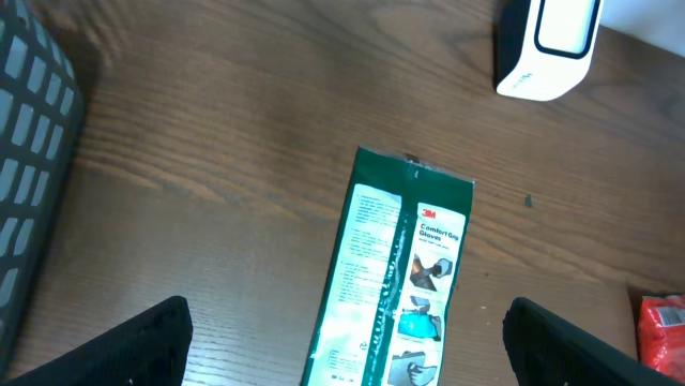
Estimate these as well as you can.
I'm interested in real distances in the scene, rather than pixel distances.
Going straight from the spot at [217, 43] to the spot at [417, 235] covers 28.9 centimeters.
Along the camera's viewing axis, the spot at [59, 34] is 32.7 centimeters out.
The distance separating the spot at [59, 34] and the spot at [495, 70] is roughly 47.2 centimeters.
